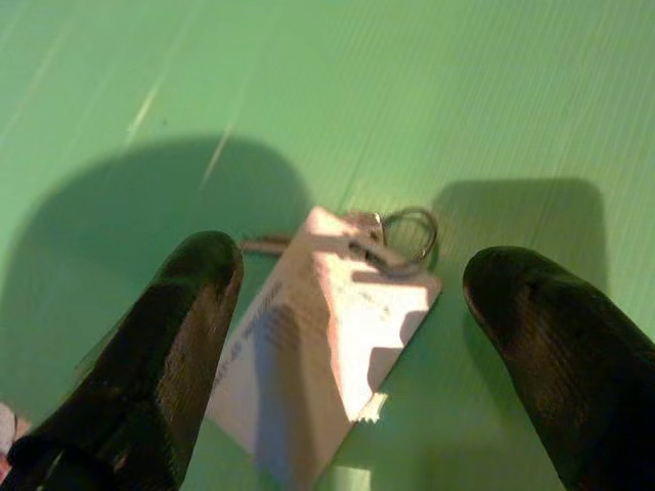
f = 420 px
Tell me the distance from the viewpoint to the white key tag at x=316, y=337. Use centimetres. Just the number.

11.6

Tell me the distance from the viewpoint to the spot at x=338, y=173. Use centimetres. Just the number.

13.6

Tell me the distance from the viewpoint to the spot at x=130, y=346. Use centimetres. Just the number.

6.2

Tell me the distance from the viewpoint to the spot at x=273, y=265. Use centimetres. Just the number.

12.9

